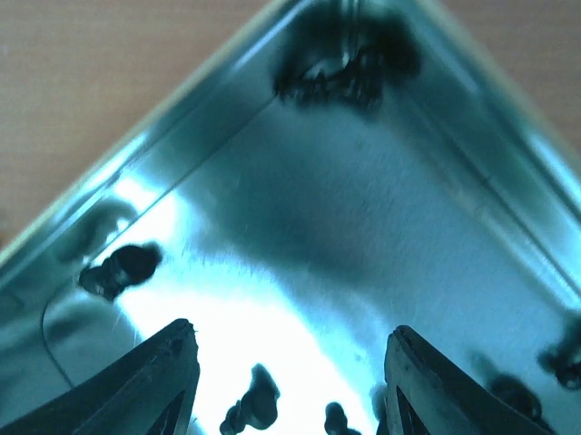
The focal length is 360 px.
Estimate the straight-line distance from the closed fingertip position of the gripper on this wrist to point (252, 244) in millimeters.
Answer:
52

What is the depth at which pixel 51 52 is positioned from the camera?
15.2 cm

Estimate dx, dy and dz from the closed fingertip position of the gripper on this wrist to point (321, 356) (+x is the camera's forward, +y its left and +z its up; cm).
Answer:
(4.2, -1.1, -2.2)

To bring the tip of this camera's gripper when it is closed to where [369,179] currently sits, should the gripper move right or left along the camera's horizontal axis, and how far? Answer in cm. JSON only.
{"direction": "right", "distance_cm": 2.8}

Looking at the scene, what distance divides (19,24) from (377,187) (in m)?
0.168

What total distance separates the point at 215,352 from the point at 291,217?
0.063m

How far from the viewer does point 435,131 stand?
0.127m

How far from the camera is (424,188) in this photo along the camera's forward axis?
12.9 centimetres

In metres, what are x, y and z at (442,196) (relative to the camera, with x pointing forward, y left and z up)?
(0.128, -0.055, 0.007)

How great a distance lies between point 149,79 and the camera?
5.74 inches

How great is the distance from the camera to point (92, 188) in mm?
98

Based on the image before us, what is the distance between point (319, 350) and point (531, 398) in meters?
0.075

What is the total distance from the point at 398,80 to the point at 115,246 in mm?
126

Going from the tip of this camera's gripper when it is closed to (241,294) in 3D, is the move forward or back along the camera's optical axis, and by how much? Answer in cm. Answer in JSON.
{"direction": "forward", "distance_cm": 4.6}

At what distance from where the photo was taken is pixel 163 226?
0.472 ft

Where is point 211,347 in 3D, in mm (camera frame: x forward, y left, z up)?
(144, 32, -54)

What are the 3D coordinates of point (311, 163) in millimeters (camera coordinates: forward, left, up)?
(135, -8, 20)

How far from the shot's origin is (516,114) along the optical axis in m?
0.085

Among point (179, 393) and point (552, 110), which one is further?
point (552, 110)

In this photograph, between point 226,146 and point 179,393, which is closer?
point 179,393

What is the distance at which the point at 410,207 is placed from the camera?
131 millimetres

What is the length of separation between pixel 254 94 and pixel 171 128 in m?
0.033

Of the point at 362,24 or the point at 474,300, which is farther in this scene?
the point at 474,300

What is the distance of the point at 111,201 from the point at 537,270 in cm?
14.7

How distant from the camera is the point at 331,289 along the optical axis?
13.6cm
